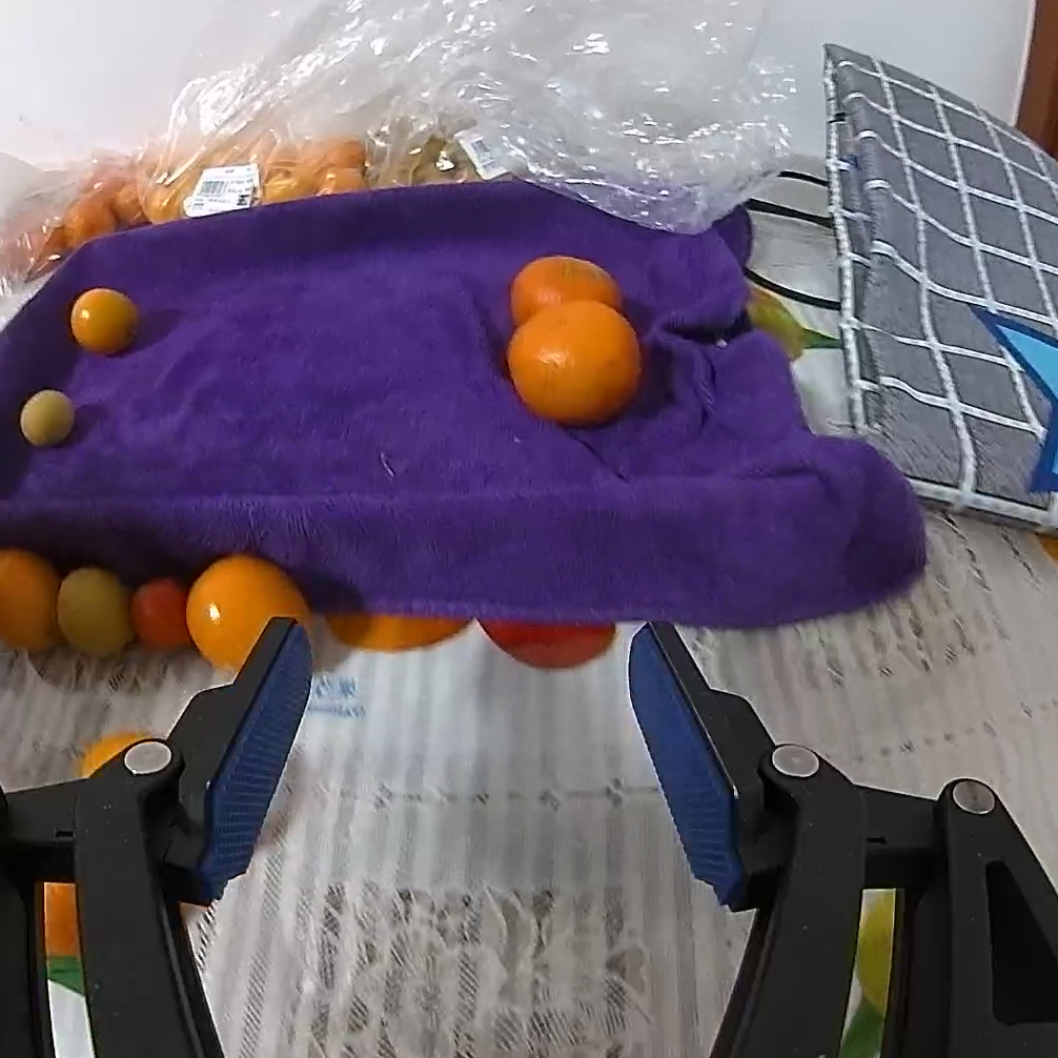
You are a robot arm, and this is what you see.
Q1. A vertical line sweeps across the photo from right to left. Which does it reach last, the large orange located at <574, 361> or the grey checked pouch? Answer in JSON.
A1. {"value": "the large orange"}

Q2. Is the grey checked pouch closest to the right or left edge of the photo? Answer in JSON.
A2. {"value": "right"}

